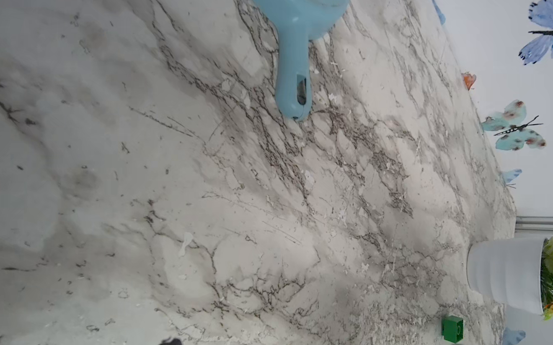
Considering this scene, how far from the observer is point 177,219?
0.20 metres

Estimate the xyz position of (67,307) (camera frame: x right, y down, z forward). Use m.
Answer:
(-0.110, 0.068, 0.160)

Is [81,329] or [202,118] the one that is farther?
[202,118]

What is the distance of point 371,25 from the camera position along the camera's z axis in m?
0.35

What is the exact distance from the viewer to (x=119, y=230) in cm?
17.7

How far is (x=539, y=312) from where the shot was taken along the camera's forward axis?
15.77 inches

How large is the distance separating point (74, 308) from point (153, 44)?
0.503ft

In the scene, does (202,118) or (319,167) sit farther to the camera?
(319,167)

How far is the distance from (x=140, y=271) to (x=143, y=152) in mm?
69

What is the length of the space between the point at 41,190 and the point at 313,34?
0.23 metres

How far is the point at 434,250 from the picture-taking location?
0.42 meters

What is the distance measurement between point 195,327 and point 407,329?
305mm

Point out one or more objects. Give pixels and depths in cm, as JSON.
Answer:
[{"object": "green brick", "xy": [451, 328], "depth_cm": 40.7}]

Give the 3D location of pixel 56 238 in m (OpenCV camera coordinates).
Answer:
(-0.114, 0.033, 0.161)

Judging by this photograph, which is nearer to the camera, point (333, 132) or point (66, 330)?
point (66, 330)

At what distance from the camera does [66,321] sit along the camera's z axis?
15.9 cm

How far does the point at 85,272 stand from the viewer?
0.17m

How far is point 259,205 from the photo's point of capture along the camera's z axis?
23.4 centimetres
